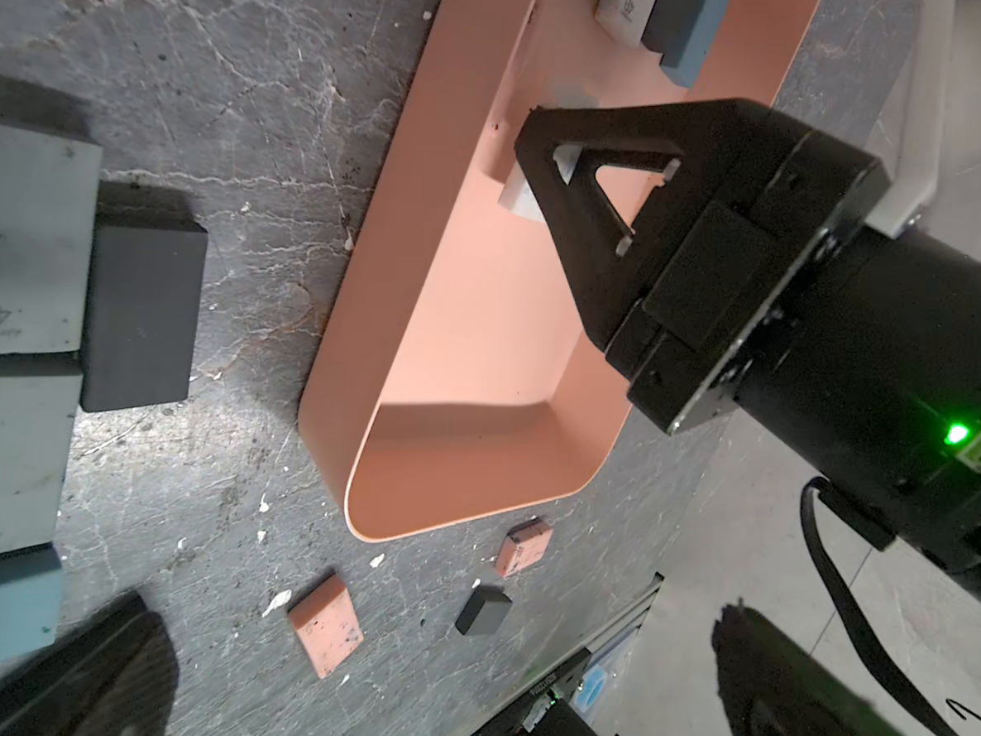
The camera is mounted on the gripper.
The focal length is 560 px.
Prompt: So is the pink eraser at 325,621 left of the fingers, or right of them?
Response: left

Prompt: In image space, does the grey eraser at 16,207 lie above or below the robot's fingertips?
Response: above

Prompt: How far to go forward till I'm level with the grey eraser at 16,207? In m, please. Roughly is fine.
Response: about 0.04m

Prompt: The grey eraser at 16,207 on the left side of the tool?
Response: yes

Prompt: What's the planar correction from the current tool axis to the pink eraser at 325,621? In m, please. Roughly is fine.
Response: left 0.05m / down 0.12m

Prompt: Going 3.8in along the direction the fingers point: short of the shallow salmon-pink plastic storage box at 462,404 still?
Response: yes

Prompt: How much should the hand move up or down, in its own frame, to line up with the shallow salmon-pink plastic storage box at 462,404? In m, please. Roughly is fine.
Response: down 0.05m

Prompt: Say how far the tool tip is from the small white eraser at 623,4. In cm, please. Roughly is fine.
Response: about 21cm

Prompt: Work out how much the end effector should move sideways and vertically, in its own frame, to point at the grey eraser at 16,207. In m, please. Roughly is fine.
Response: left 0.08m / up 0.06m

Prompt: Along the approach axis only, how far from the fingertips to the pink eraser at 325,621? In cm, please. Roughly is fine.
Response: about 9cm

